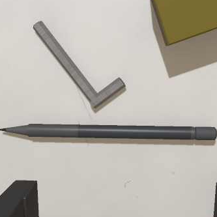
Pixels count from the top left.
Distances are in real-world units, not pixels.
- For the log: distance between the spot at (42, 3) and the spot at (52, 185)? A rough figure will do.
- Around 11 centimeters.
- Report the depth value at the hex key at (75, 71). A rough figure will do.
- Around 17 centimeters.
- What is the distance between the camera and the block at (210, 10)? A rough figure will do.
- Around 14 centimeters.
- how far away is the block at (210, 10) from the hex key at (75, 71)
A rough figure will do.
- Around 8 centimeters.
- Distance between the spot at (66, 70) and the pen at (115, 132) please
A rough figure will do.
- Around 4 centimeters.
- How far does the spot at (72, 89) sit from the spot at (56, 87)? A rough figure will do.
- Around 1 centimeter.
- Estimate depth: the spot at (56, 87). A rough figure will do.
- Around 18 centimeters.
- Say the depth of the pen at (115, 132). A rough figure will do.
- Around 17 centimeters.
